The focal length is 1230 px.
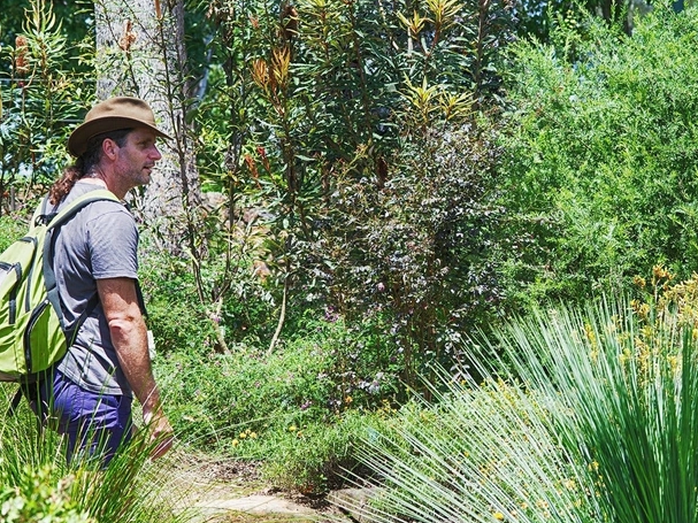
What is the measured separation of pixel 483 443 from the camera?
3.81 metres

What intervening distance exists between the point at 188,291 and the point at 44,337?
179 inches

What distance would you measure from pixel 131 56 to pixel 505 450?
5.62 m

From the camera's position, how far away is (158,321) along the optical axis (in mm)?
8043

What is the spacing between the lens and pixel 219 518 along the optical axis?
4465 millimetres

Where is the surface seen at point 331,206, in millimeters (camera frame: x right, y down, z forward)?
(-103, -331, 7369)

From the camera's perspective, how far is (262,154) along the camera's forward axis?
8247 mm

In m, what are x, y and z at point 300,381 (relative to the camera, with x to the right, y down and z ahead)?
(-0.28, 0.69, 7.11)

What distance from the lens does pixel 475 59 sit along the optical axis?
8.41 m

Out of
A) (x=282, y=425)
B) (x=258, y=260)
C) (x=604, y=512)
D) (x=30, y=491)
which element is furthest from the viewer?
(x=258, y=260)

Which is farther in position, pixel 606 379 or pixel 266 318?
pixel 266 318

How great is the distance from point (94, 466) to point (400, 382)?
3581 millimetres

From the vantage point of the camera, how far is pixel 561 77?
26.4 ft

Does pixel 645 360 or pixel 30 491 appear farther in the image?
pixel 645 360

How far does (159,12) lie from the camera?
8218mm

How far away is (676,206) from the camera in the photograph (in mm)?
7041

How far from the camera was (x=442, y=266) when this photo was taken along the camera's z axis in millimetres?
6974

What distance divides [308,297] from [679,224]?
223cm

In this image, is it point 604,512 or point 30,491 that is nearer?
point 30,491

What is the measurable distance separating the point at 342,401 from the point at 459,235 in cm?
116

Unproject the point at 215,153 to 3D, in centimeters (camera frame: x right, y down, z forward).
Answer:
(-94, -76, 866)

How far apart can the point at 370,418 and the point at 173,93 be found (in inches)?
131

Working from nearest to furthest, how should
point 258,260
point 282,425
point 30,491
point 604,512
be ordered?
point 30,491, point 604,512, point 282,425, point 258,260
